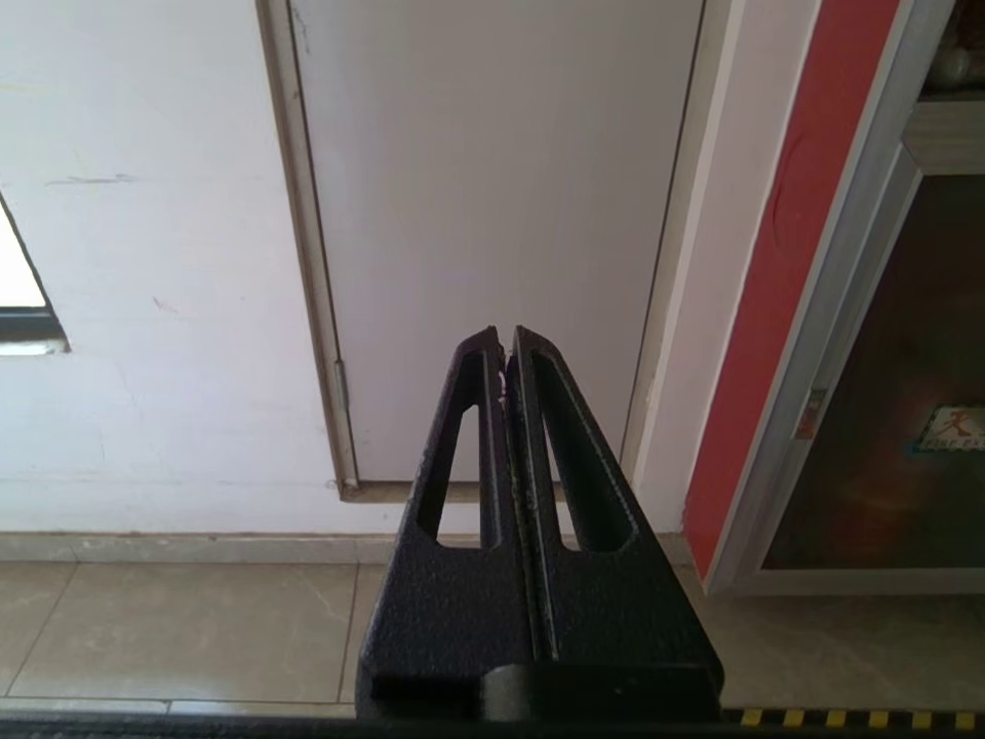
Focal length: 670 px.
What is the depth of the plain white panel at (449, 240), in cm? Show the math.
Actual span ≈ 51.2 cm
Edges: (324, 240), (660, 240)
Span in the image = 660 - 324 = 336 px
Distance = focal length · actual span / span in the image = 670 · 51.2 / 336 = 102.1 cm
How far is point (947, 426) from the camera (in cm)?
92.6
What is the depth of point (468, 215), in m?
0.99
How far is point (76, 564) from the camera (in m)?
1.47
